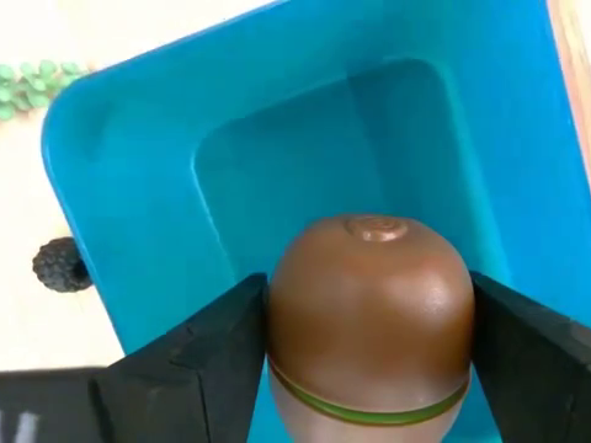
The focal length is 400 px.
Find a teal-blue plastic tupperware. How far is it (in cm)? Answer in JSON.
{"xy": [301, 137], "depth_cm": 15.9}
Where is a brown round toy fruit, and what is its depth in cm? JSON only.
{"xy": [369, 323], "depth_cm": 7.9}
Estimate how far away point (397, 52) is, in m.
0.146
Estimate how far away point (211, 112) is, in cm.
15.0
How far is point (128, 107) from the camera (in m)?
0.114
